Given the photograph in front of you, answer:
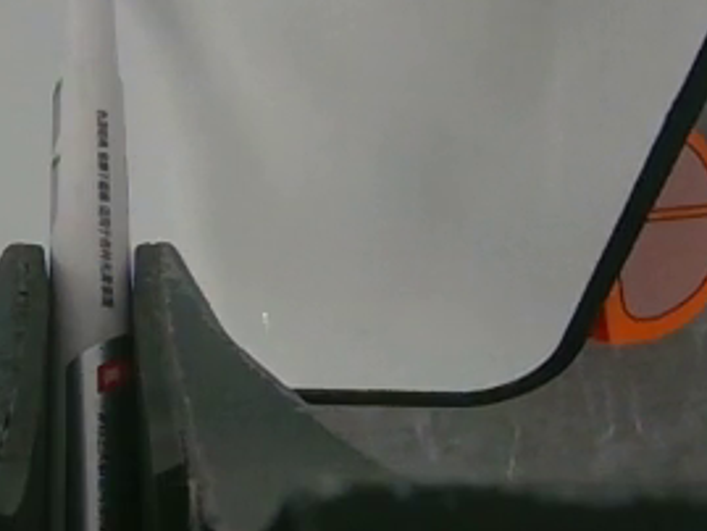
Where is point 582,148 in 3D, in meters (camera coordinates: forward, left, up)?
(0.245, -0.045, 0.024)

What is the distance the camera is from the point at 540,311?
28.3 centimetres

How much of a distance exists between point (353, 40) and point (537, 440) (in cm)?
16.2

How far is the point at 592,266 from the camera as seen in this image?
0.894 ft

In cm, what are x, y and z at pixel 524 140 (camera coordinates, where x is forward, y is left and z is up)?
(24.1, -3.3, 2.6)

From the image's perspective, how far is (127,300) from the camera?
0.127 meters

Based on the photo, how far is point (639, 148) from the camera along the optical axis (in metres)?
0.246

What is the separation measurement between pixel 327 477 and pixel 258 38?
0.142 meters

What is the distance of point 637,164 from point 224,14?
3.72 inches

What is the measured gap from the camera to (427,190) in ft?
0.814

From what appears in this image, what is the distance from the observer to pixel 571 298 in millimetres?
281

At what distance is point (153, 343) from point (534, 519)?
0.076m

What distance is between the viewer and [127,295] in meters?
0.128

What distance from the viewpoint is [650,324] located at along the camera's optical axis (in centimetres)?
31.4

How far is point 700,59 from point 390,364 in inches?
4.16

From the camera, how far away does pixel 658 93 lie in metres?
0.235

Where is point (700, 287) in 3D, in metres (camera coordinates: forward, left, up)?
(0.317, -0.086, -0.004)
